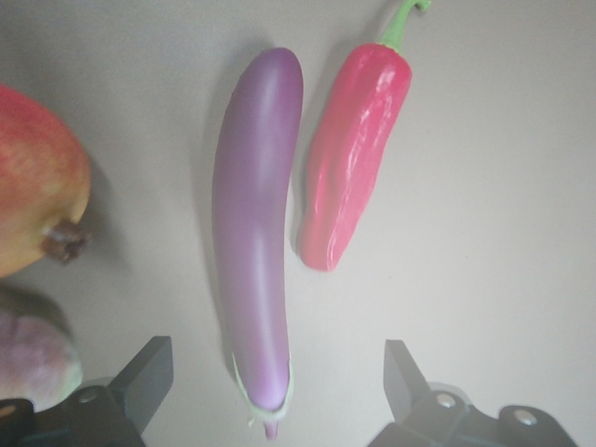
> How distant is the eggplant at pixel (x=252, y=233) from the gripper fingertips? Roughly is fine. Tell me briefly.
My estimate: 7 cm.
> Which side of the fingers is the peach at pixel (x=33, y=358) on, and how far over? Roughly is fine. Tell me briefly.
Probably 12 cm to the left.
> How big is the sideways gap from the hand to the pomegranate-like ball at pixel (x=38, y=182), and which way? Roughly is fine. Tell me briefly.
8 cm to the left or so.
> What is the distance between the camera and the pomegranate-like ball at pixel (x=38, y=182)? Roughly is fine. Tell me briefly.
The depth is 12 cm.
